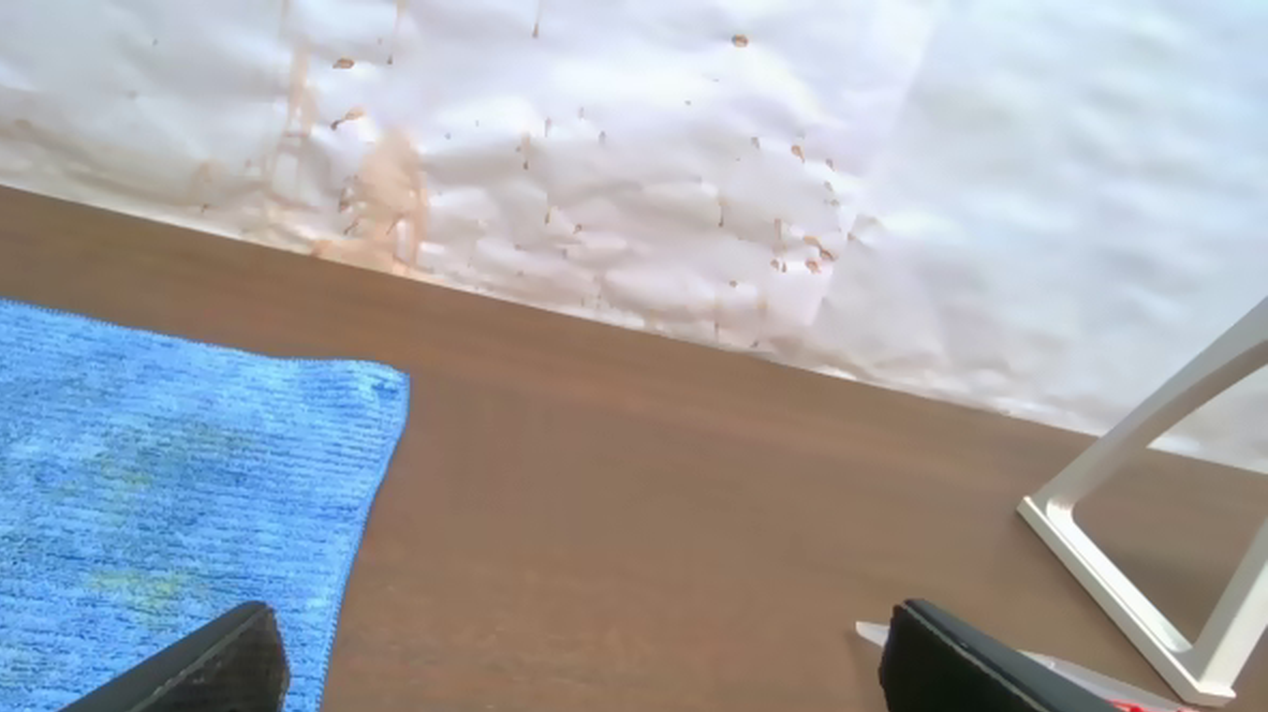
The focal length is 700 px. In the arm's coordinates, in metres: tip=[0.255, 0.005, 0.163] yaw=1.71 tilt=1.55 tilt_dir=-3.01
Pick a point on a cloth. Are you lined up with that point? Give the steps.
Cloth: pixel (91, 539)
Where the gripper would land, going straight down: below the image
Gap right in the image ≈ -0.172 m
Gap up in the image ≈ 0.142 m
Image right, in the arm's axes = (cos(yaw), sin(yaw)) = (cos(1.71), sin(1.71)) = (-0.139, 0.990)
Image up, in the arm's axes = (-sin(yaw), cos(yaw)) = (-0.990, -0.139)
Move = gap right · image right + gap up · image up = -0.172 · (-0.139, 0.990) + 0.142 · (-0.990, -0.139) = (-0.117, -0.190) m
Target = tip + move = (0.255, 0.005) + (-0.117, -0.190) = (0.138, -0.185) m
Length of the move = √((-0.117)² + (-0.190)²) = 0.223 m
Lined up (within 0.02 m)? 0.223 ≥ 0.02, so no
